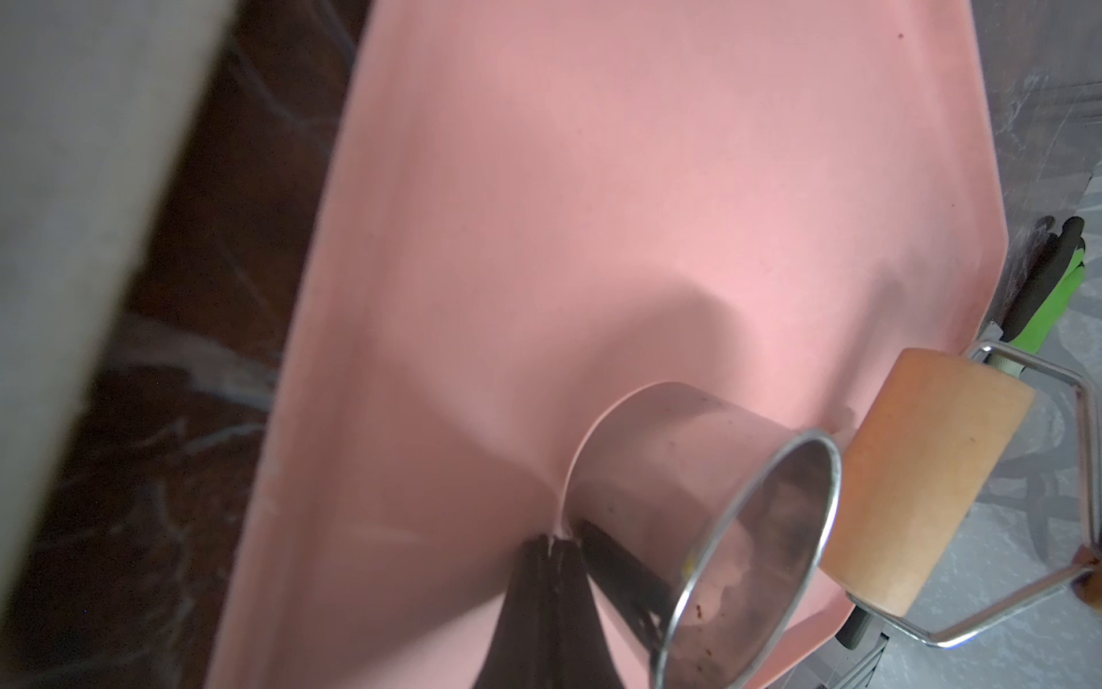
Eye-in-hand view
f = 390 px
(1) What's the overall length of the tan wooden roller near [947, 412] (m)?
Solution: 0.094
